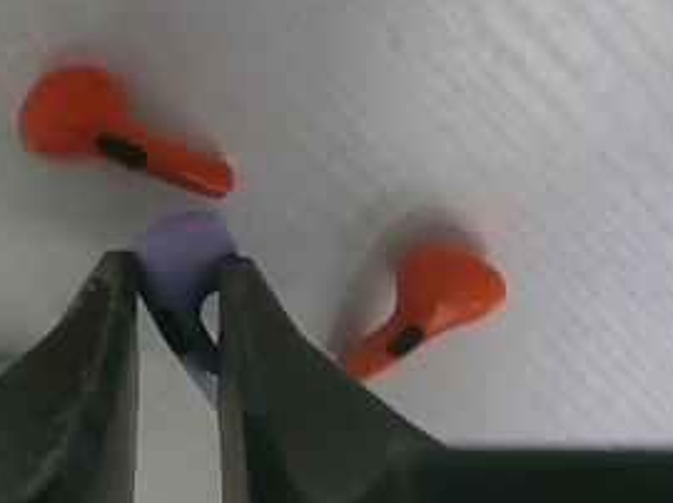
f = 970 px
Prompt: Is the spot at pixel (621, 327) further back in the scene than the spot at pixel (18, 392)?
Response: Yes

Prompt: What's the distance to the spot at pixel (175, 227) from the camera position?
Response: 5.9 inches

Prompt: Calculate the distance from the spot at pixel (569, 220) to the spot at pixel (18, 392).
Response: 3.8 inches

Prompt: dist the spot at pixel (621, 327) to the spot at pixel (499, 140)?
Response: 1.6 inches

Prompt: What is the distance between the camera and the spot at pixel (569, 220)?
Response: 6.2 inches

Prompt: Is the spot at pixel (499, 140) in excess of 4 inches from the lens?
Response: Yes

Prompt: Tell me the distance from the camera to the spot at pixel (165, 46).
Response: 5.4 inches

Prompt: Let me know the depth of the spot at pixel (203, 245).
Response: 5.9 inches

